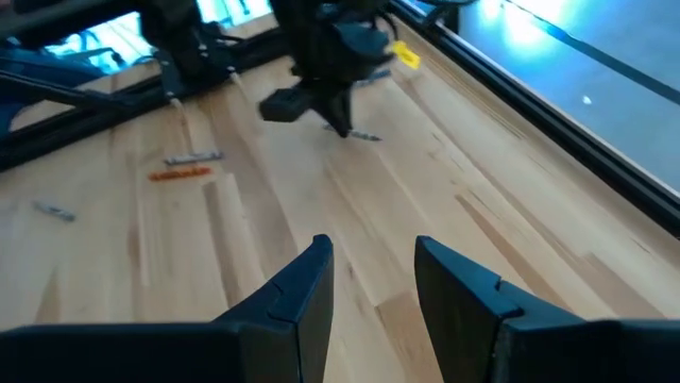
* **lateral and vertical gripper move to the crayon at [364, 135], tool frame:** 0.01 m right, then 0.04 m down
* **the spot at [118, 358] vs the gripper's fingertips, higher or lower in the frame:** lower
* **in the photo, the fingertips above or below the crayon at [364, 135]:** below
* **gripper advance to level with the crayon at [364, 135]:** 0.36 m
